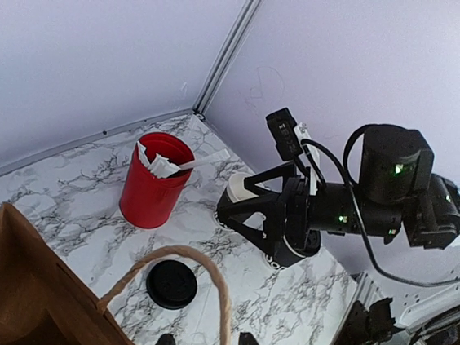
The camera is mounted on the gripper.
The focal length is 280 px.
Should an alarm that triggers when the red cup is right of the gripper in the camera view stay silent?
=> yes
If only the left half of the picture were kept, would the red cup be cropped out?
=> no
